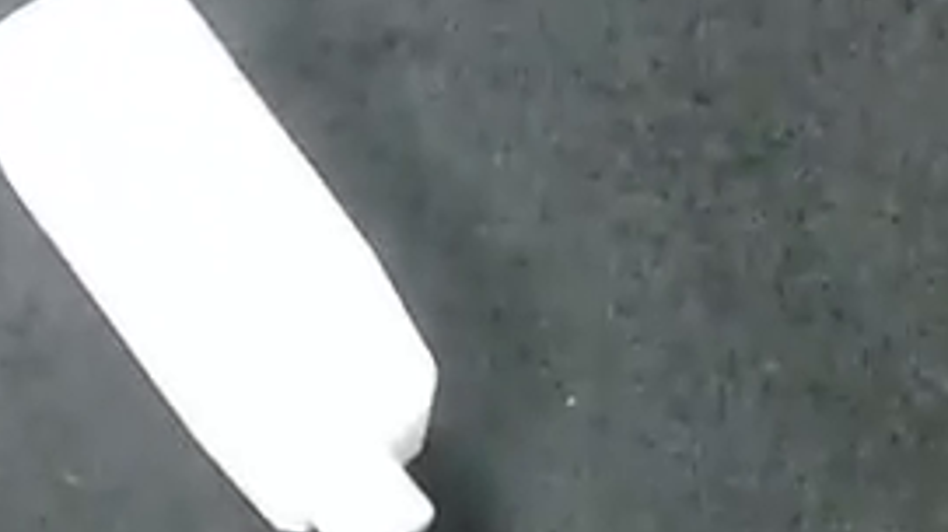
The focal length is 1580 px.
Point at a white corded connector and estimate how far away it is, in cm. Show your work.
Location: (162, 176)
Endpoints: (124, 338), (326, 193)
Span in the image = sqrt((326 - 124)**2 + (338 - 193)**2) = 249 px
Physical span ~ 2.2 cm
Distance from the camera = focal length * physical span / span in the image = 1580 * 2.2 / 249 = 14.0 cm
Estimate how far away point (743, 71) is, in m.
0.172
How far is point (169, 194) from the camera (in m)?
0.139
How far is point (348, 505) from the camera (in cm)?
14.1
